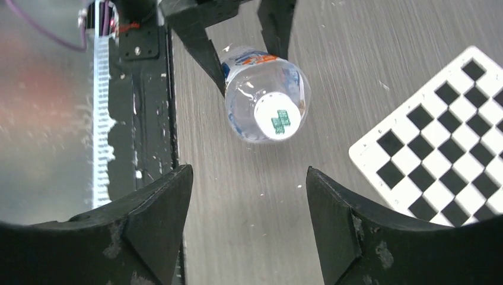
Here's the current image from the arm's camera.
Q1. Test: the white bottle cap width greater than 0.039 metres?
[A] No
[B] Yes
A1. A

